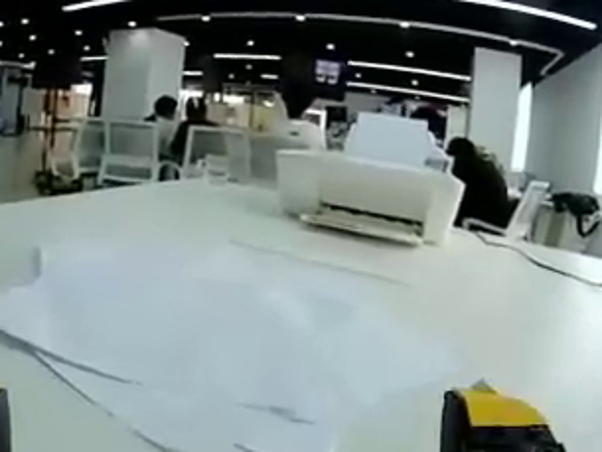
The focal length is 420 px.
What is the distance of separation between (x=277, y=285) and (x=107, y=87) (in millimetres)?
5487

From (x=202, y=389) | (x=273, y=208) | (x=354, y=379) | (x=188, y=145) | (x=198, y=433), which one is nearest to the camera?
(x=198, y=433)

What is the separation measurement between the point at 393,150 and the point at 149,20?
5145 mm

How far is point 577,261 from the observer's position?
91.6cm

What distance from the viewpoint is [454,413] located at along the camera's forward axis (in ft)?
0.335

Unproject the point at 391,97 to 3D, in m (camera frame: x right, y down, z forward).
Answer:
(1.289, -1.725, 5.440)

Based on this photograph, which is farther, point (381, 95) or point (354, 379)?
point (381, 95)

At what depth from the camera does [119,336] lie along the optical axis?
1.067ft

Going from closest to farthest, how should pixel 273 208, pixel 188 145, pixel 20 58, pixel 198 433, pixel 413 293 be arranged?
pixel 198 433 < pixel 413 293 < pixel 273 208 < pixel 188 145 < pixel 20 58

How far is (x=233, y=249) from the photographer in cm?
63.4

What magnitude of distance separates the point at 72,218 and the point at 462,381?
0.654 metres

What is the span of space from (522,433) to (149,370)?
0.277m

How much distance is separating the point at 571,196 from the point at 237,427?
3.363 metres

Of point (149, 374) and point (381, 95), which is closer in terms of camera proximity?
point (149, 374)

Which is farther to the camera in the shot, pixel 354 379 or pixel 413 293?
pixel 413 293

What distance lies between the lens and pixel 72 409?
0.735 ft

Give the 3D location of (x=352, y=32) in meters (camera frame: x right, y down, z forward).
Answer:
(0.774, -2.575, 5.170)

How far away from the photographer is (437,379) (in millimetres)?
344

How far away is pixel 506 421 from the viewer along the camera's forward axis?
0.087m

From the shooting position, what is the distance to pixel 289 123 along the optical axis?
9.301ft

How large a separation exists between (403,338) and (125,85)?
553.2cm

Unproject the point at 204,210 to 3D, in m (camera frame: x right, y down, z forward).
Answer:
(-0.210, -0.034, 0.888)

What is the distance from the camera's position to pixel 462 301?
1.822 feet
